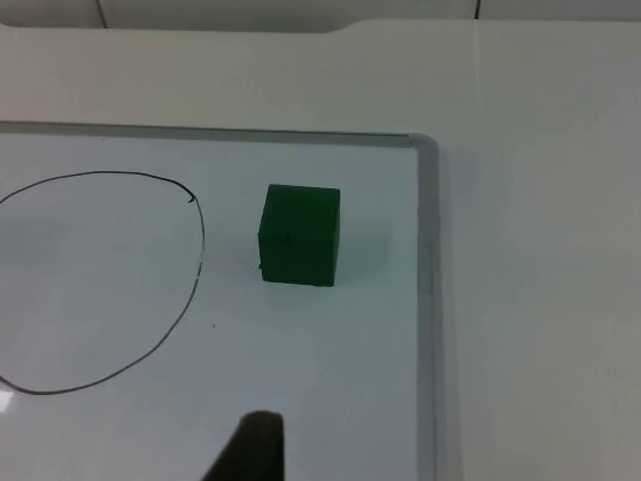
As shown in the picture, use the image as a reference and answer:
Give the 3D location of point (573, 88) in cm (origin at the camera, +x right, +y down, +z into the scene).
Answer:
(22.7, -13.6, 64.2)

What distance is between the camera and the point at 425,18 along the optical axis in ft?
2.465

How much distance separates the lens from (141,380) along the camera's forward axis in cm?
43.7

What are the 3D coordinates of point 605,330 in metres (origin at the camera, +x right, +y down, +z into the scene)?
(0.185, 0.058, 0.458)

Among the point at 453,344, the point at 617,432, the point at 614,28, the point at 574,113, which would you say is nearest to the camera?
the point at 617,432

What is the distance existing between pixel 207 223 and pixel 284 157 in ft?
0.309

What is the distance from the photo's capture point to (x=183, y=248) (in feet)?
1.686

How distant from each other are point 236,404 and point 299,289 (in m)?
0.097

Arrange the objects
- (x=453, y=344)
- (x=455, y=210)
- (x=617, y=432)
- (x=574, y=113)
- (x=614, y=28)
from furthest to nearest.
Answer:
(x=614, y=28) > (x=574, y=113) > (x=455, y=210) > (x=453, y=344) > (x=617, y=432)

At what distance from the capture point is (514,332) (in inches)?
18.03

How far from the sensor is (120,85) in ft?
2.189

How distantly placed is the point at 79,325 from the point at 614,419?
34.2 centimetres

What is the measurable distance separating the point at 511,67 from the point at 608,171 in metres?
0.157

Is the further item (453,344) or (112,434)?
(453,344)

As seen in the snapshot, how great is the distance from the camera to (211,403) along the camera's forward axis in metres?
0.423

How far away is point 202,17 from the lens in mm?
772

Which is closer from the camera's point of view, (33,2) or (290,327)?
(290,327)

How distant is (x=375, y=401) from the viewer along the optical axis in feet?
1.381

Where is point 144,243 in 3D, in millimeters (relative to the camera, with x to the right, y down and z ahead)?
(-130, 3, 518)

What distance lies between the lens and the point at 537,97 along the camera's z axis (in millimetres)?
635

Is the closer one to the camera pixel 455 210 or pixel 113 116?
pixel 455 210

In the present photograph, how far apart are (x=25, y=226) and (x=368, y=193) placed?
0.861 feet

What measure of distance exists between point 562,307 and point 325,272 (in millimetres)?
160
